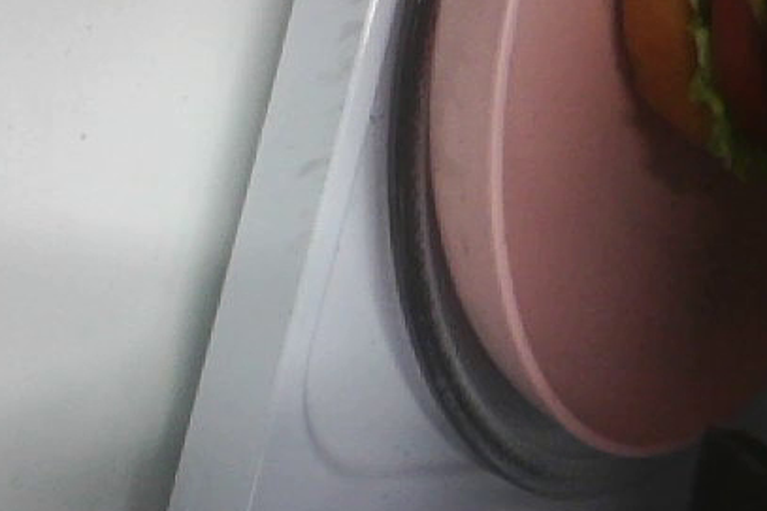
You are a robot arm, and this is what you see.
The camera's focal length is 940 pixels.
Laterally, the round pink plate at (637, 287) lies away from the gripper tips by 0.093m to the right.
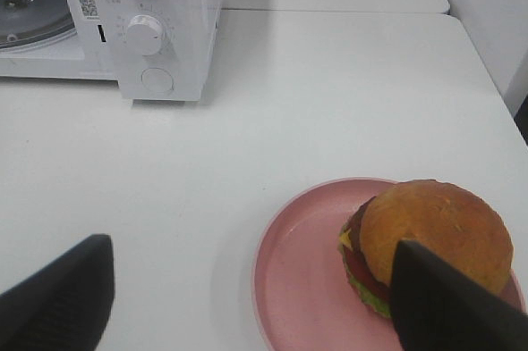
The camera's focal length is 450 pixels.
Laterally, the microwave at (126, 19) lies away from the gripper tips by 0.121m to the left.
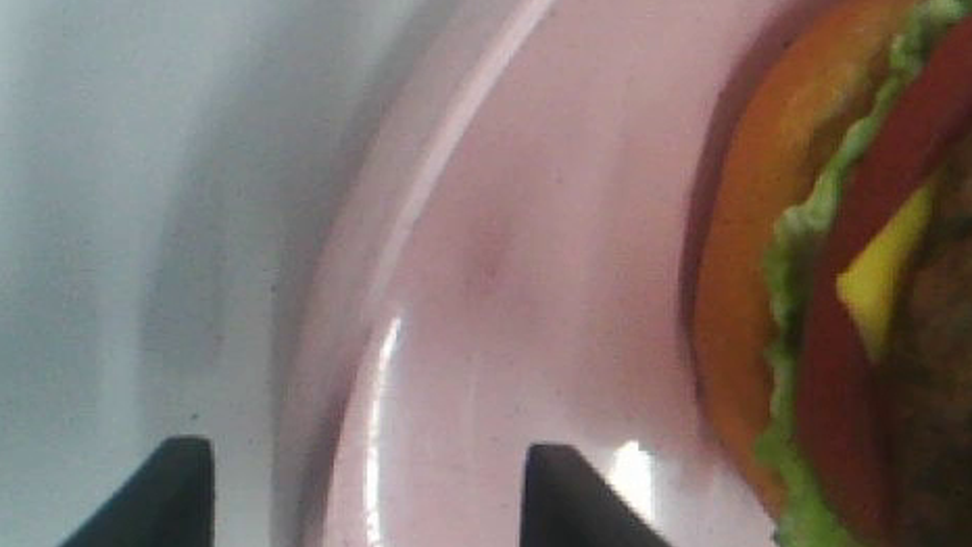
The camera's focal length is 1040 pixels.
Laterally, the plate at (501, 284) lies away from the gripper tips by 0.019m to the right.
